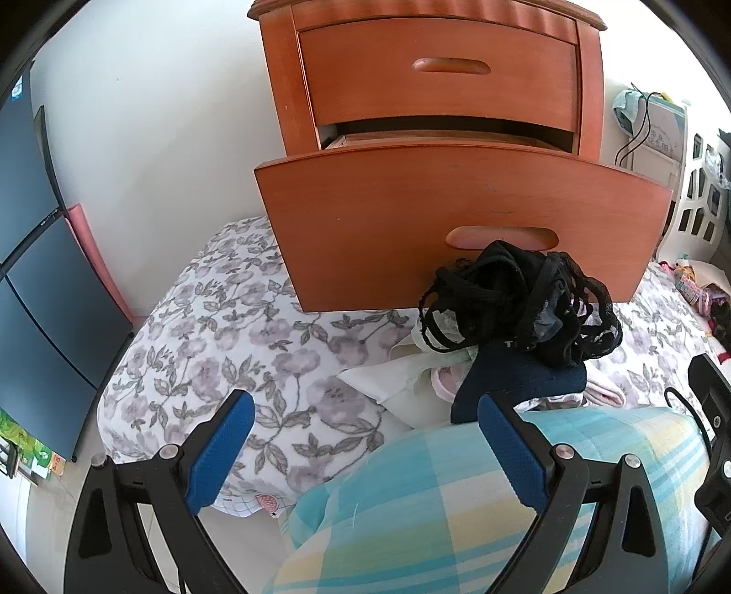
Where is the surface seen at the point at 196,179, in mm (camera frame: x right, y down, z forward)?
(-564, -452, 742)

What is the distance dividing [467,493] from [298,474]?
0.736 feet

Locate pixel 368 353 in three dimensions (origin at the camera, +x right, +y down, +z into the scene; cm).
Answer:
(0.6, 5.4, 38.1)

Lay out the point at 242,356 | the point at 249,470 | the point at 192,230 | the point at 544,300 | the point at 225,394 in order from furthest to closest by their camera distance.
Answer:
the point at 192,230 > the point at 242,356 > the point at 225,394 > the point at 249,470 > the point at 544,300

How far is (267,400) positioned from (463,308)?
0.279m

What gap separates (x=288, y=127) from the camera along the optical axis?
310 millimetres

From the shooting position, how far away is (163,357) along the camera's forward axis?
42.5 centimetres

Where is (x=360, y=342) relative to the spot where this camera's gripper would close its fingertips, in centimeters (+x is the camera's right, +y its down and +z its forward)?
(-0.5, 0.6, 26.7)

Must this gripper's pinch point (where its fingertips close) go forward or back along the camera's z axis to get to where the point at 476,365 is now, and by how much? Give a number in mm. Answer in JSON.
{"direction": "forward", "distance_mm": 47}

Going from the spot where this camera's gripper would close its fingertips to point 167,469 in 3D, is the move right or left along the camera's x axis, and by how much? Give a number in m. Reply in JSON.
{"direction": "left", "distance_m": 0.054}

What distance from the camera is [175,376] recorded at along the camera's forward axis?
1.275 feet

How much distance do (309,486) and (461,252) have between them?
0.278m

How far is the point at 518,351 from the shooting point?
0.160 metres

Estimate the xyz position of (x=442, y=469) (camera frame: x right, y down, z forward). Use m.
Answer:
(0.040, 0.081, 0.126)

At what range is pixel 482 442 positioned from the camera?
135 mm

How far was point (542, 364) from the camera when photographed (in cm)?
15.0

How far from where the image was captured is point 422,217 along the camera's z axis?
19.5cm

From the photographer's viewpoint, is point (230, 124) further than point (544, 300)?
Yes

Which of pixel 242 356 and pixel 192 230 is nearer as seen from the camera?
pixel 242 356

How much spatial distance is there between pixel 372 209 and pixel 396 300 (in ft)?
0.297

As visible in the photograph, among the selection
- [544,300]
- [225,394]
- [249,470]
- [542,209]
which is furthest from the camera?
[225,394]

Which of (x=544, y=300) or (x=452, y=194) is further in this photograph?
(x=452, y=194)

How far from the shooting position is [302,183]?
0.601 ft

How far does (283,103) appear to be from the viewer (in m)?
0.284

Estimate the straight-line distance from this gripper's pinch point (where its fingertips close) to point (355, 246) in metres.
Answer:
0.125

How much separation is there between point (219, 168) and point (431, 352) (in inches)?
34.04

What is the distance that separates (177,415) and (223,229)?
648 mm
